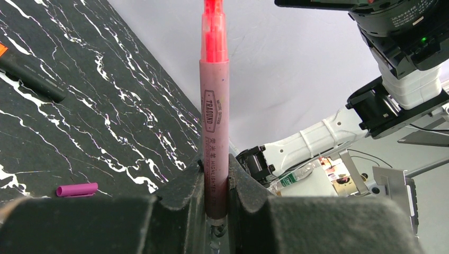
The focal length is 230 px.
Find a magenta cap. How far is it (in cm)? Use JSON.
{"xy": [75, 190], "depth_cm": 24.8}
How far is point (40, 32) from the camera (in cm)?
32.9
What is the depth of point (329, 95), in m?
0.724
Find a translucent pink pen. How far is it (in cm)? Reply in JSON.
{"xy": [214, 63], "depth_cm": 8.0}
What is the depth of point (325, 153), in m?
0.451
